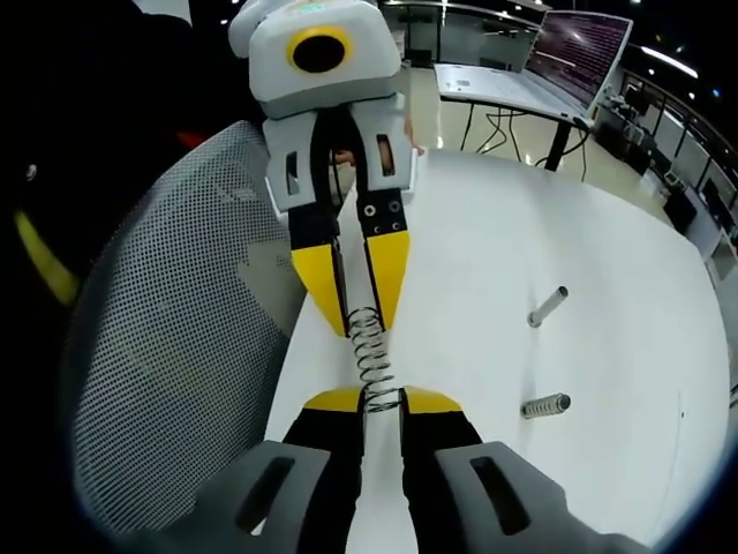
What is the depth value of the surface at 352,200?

32.7 centimeters

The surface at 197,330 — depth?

16.0 centimeters

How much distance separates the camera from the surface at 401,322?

22.3 centimeters

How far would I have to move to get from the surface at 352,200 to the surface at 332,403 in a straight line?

28.9 centimeters

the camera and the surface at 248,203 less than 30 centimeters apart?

Yes

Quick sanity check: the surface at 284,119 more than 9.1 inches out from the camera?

No

